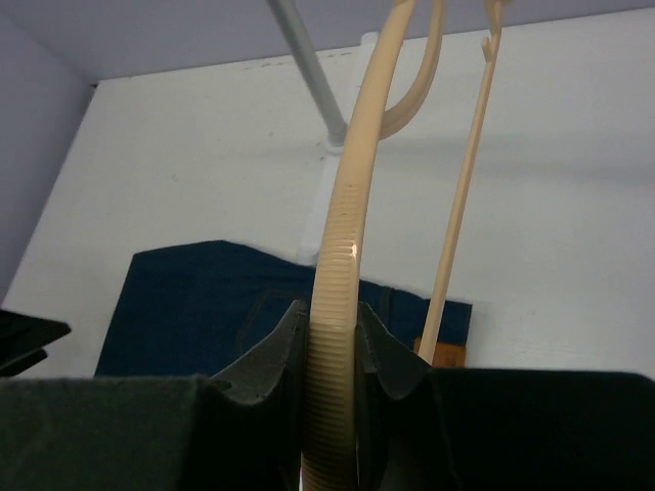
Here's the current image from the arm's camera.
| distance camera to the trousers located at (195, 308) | 556 mm |
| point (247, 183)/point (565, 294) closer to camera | Point (565, 294) |
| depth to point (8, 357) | 386 mm |
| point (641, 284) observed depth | 398 mm |
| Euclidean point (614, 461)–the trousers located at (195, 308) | 570 mm |
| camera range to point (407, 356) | 91 mm |
